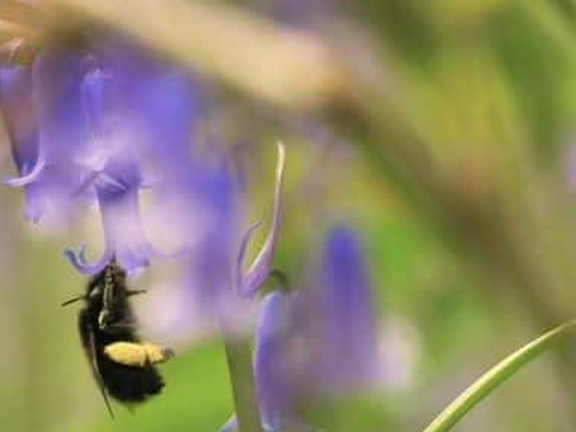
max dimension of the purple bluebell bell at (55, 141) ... 1.6 cm.
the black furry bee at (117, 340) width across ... 0.8 cm.
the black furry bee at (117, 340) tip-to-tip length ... 1.3 cm.
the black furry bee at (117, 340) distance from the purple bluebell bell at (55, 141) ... 2.3 cm.
